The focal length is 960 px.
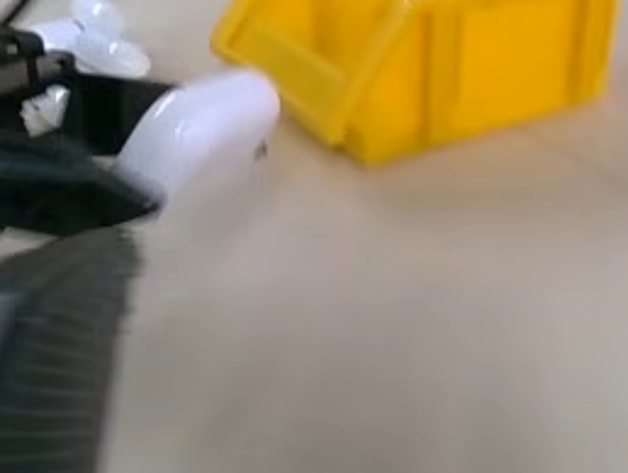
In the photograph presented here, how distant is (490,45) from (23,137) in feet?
0.728

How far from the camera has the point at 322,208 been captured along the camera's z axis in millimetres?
394

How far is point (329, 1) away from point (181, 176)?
0.769 ft

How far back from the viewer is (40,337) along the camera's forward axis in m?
0.077

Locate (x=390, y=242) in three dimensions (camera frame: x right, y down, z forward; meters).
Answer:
(0.030, 0.002, 0.372)

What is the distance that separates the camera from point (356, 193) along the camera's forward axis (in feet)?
1.326

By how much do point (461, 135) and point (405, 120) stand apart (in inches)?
1.39

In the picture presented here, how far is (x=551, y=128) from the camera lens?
18.06 inches

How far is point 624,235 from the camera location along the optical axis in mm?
376

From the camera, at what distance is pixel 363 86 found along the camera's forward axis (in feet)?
1.302

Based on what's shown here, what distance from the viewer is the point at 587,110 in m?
0.476

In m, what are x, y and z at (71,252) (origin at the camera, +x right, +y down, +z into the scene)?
(-0.023, 0.001, 0.093)

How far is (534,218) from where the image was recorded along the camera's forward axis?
15.28 inches

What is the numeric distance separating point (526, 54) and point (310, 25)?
0.384 ft

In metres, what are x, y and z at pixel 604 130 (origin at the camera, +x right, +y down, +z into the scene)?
(0.142, -0.052, 0.459)

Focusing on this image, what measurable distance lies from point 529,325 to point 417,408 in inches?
2.30

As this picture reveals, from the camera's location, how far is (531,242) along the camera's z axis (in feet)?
1.219
